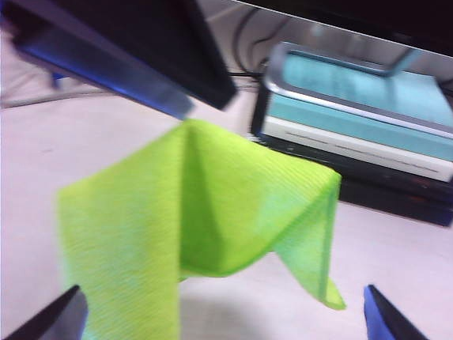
my fingertips and the soft neon yellow-green microfibre rag: how far apart? [centimetres]

approx. 9.5 cm

